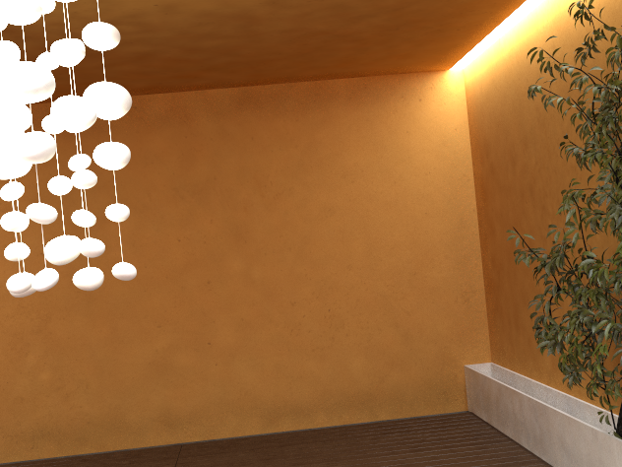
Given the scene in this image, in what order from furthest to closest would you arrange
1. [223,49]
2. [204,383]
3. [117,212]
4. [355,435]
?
[204,383] → [355,435] → [223,49] → [117,212]

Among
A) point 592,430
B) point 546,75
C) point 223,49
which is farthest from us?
point 223,49

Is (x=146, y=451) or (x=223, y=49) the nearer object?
(x=223, y=49)

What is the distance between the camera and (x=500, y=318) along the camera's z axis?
23.9 ft

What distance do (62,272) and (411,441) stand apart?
3.24 m

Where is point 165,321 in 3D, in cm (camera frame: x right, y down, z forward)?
(-125, 76, 747)

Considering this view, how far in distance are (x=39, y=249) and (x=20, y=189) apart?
4.81 m

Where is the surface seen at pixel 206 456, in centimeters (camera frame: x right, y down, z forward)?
(-82, 174, 679)

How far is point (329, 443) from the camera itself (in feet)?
22.4

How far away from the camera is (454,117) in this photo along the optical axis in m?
7.72

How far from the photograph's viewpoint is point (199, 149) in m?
7.53

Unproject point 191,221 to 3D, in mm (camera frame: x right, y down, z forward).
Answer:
(-1029, -105, 7507)

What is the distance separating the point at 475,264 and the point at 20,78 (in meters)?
5.78

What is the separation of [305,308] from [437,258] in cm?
124

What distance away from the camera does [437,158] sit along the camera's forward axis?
7.70 meters

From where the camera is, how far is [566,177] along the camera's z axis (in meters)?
5.57

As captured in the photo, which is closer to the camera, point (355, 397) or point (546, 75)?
point (546, 75)

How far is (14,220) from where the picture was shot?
262 cm

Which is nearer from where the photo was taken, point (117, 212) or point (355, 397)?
point (117, 212)

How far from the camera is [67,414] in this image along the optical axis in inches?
291

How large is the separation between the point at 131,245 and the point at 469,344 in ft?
10.1

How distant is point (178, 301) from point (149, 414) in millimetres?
990

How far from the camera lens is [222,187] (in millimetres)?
7537
